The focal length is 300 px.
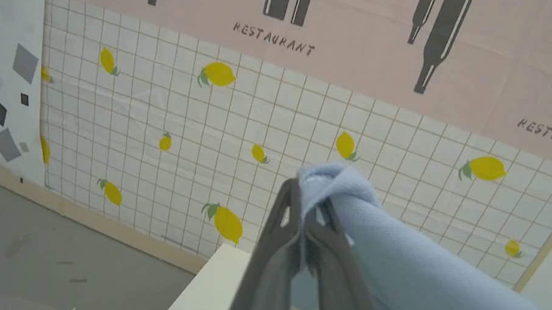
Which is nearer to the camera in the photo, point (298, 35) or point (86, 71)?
point (298, 35)

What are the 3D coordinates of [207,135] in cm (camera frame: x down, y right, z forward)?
(-4.6, -16.1, 71.5)

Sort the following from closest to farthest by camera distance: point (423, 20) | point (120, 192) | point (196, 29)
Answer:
point (423, 20), point (196, 29), point (120, 192)

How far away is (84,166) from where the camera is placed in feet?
2.766

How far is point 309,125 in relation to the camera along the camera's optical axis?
0.646 m

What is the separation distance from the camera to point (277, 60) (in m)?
0.624

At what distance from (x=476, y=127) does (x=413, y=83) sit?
0.502 ft

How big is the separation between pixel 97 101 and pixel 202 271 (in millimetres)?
496

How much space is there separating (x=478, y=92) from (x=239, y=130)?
49.1 cm

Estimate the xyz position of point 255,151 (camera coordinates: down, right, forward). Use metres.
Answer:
(-0.007, -0.047, 0.695)

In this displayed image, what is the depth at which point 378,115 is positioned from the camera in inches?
23.76

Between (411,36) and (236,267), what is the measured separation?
63.2 centimetres

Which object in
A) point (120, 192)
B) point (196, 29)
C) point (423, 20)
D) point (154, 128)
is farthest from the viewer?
point (120, 192)

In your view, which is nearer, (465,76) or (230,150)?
(465,76)

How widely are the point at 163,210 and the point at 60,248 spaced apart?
1.012 feet

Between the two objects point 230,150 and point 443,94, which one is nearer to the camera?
point 443,94

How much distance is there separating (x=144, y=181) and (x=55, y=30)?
42.2 cm

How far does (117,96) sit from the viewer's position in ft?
2.458

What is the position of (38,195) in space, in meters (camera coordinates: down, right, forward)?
(0.126, -0.731, 0.931)

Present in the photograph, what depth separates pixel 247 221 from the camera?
753mm

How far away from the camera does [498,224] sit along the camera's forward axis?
597 mm

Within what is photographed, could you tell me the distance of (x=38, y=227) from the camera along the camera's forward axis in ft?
2.864

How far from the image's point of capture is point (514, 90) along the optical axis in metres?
0.530
